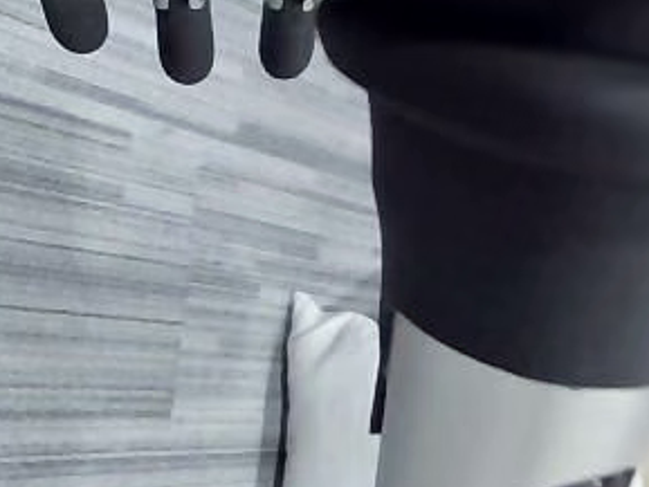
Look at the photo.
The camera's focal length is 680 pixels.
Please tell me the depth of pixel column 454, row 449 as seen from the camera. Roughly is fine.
Estimated at 7cm.

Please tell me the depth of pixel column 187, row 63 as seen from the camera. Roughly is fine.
Estimated at 19cm.

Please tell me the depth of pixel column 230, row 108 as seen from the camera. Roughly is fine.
Estimated at 72cm.

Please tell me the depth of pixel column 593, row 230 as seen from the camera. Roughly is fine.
Estimated at 6cm.

